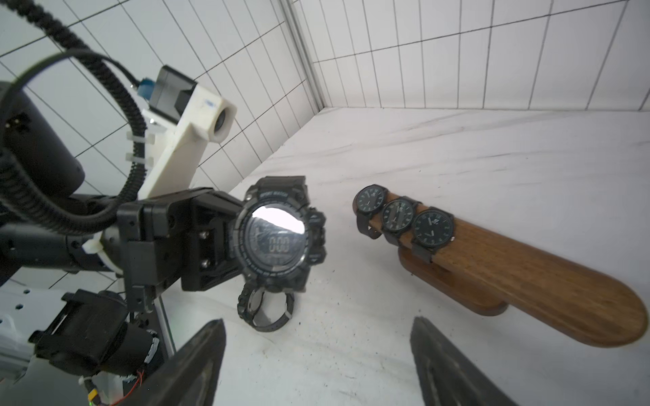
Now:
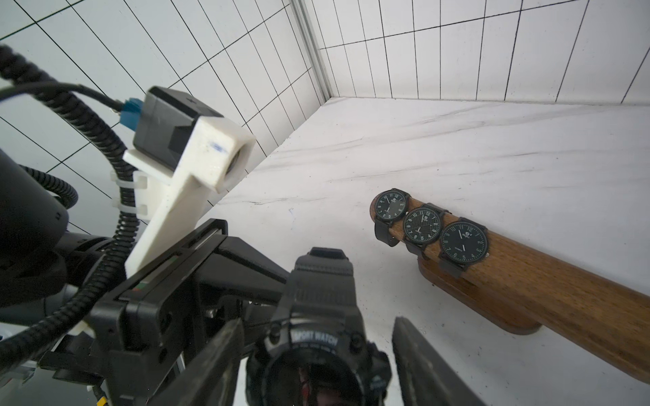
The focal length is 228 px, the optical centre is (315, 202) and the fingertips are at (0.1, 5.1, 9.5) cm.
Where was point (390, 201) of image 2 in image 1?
[370, 196]
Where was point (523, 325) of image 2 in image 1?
[490, 306]
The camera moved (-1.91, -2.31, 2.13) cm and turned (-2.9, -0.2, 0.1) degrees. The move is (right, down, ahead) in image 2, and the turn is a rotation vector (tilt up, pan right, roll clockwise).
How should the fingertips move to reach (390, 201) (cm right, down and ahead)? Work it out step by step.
Match in image 1: (370, 196)
Lens distortion: small
Without the rotation = (370, 196) rotated by (2.9, 0.2, -0.1) degrees = (371, 184)
Parallax in x = 371 - 390 = -19 px
Pixels from centre = 371 - 315 = 56 px
Depth = (focal length * move right - pixels from centre * move ahead) / parallax = (228 * (-1.91) - 56 * 2.13) / (-19) = (-435.48 - 119.28) / (-19) = -554.76 / (-19) = 29.2 cm
Right of the camera = (x - centre x) * depth / focal length = (390 - 315) * 29.2 / 228 = 9.6 cm
Down from the camera = (y - centre y) * depth / focal length = (201 - 202) * 29.2 / 228 = -0.1 cm
From the fingertips = (right, down, depth) - fingertips = (9.6, -0.1, 29.2) - (0.1, 5.1, 9.5) = (9.5, -5.2, 19.7) cm
Between the fingers? no
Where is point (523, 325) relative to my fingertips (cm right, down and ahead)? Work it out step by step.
Match in image 1: (490, 306)
Lens distortion: small
Without the rotation = (490, 306) rotated by (2.9, 0.2, -0.1) degrees = (488, 292)
Parallax in x = 488 - 523 = -35 px
Pixels from centre = 488 - 315 = 173 px
Depth = (focal length * move right - pixels from centre * move ahead) / parallax = (228 * (-1.91) - 173 * 2.13) / (-35) = (-435.48 - 368.49) / (-35) = -803.97 / (-35) = 23.0 cm
Right of the camera ~ 21.1 cm
Down from the camera ~ 11.7 cm
From the fingertips = (right, down, depth) - fingertips = (21.1, 11.7, 23.0) - (0.1, 5.1, 9.5) = (21.0, 6.6, 13.5) cm
Between the fingers? no
